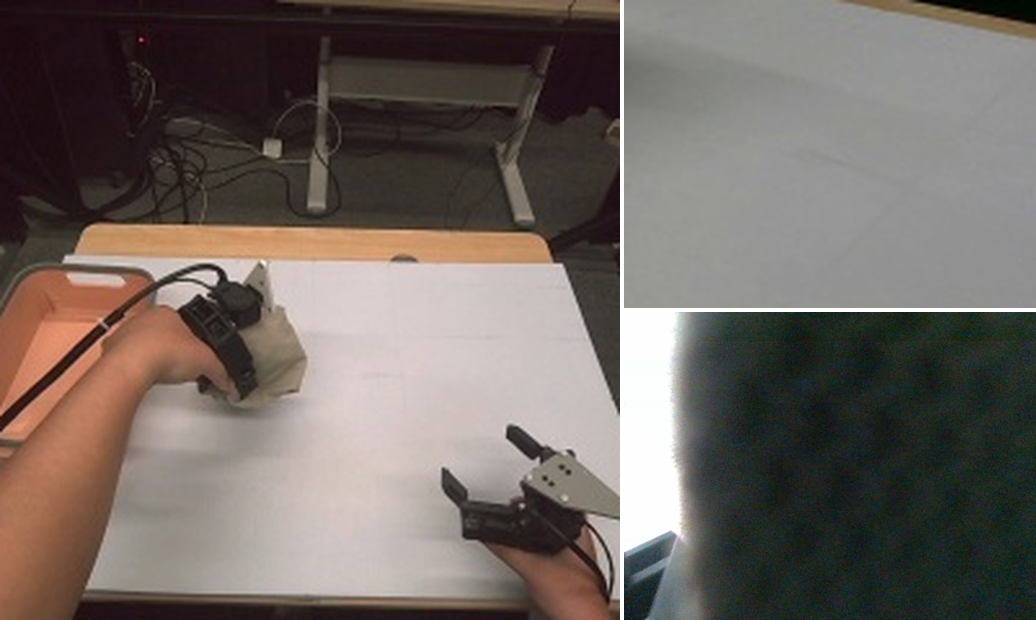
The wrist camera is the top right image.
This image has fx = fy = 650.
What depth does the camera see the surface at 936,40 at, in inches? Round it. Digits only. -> 17
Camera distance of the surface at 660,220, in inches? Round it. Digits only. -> 9
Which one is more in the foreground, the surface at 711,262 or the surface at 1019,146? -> surface at 711,262
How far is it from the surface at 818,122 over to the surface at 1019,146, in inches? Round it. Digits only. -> 4
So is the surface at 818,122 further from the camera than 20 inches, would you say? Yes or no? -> no
